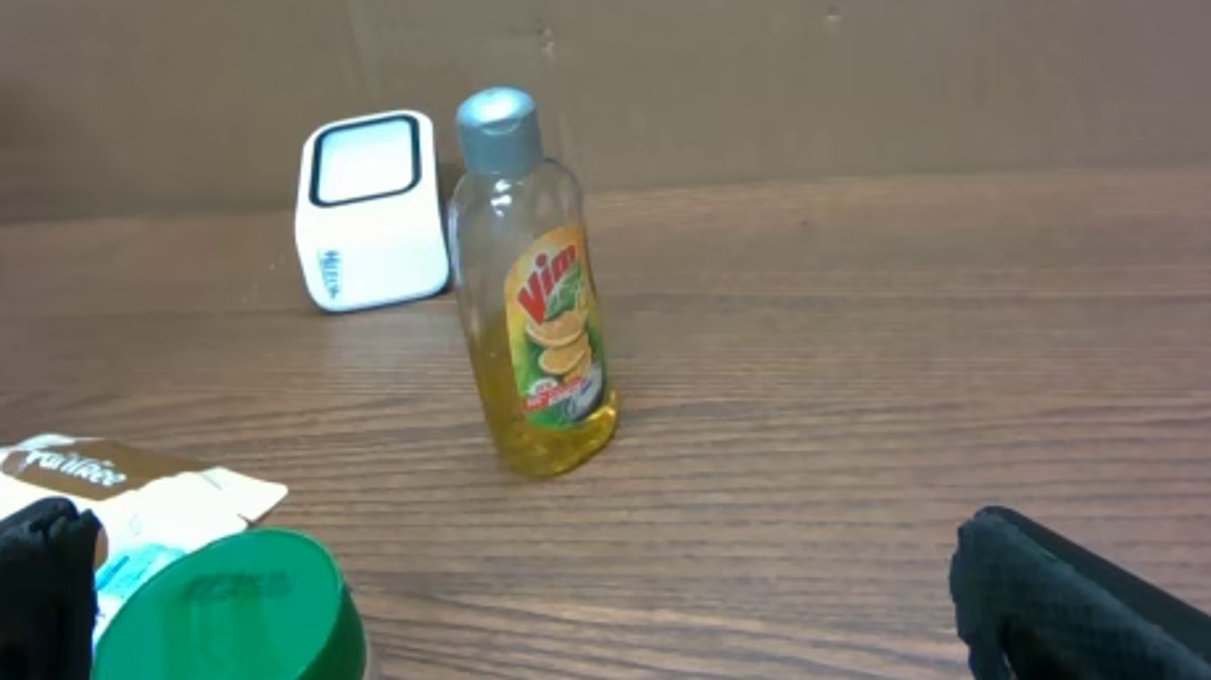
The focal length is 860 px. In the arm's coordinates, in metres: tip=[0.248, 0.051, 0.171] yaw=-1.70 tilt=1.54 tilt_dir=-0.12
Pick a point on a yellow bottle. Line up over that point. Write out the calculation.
Yellow bottle: at (515, 209)
Spot straight below the gripper: below the image
Offset right in the image ~ -0.023 m
Offset up in the image ~ 0.230 m
Image right, in the arm's axes = (cos(yaw), sin(yaw)) = (cos(-1.70), sin(-1.70)) = (-0.129, -0.992)
Image up, in the arm's axes = (-sin(yaw), cos(yaw)) = (0.992, -0.129)
Move = offset right * image right + offset up * image up = -0.023 * (-0.129, -0.992) + 0.230 * (0.992, -0.129) = (0.231, -0.007) m
Target = tip + move = (0.248, 0.051) + (0.231, -0.007) = (0.479, 0.044) m
Distance to move = sqrt(0.231**2 + (-0.007)**2) = 0.231 m
Lined up already (within 0.02 m)? 0.231 >= 0.02, so no
